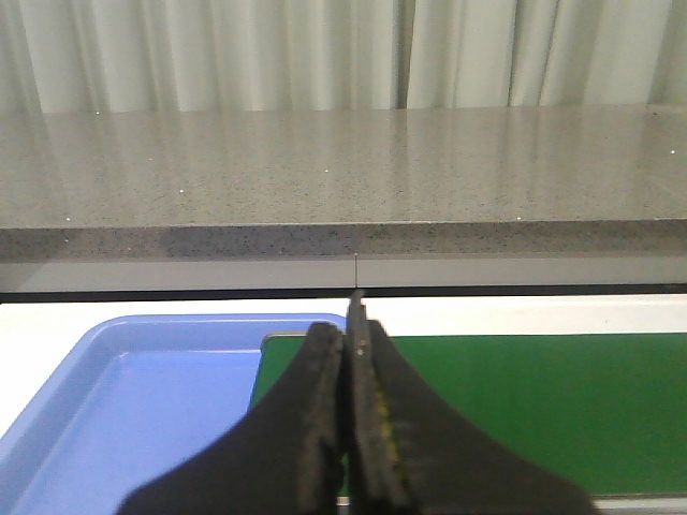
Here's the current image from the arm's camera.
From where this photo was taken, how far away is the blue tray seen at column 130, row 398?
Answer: 46.4 centimetres
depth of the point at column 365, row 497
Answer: 7.3 centimetres
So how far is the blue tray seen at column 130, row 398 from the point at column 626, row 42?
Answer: 118.0 centimetres
